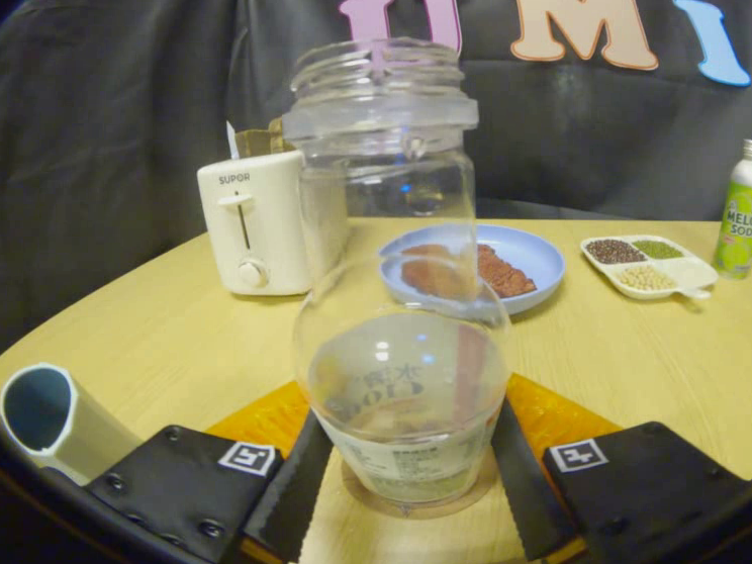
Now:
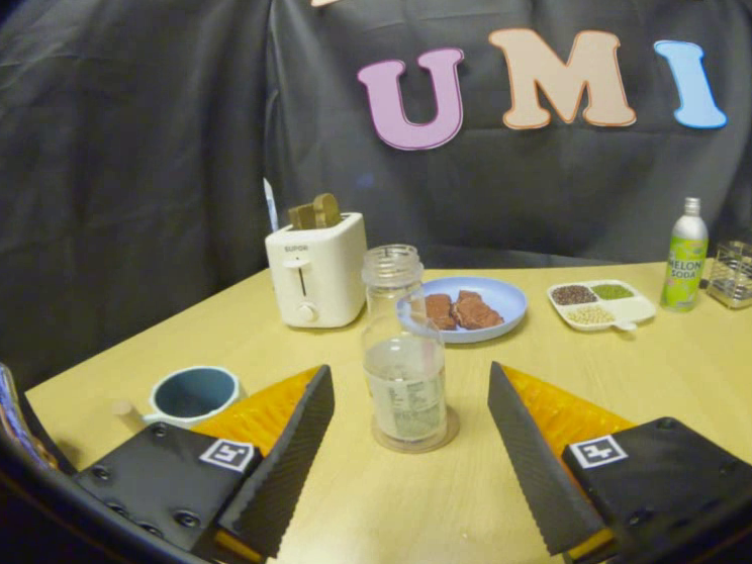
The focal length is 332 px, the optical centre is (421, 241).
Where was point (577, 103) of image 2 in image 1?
[595, 40]
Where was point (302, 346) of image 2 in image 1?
[251, 322]
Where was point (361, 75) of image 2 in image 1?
[343, 6]
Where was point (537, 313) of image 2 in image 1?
[574, 275]
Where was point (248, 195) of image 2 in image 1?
[205, 140]
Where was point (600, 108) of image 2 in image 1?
[620, 49]
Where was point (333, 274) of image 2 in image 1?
[283, 215]
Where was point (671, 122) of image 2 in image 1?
[695, 73]
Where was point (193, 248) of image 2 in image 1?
[137, 202]
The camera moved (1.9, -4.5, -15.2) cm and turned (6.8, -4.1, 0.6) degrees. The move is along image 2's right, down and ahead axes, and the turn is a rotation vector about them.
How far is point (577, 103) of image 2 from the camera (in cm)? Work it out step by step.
Match in image 1: (595, 40)
Lens distortion: too large to triangulate
Depth by eye ≈ 68.3 cm
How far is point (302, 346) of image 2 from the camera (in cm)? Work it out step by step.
Match in image 1: (251, 322)
Lens distortion: too large to triangulate
Depth by eye ≈ 43.0 cm
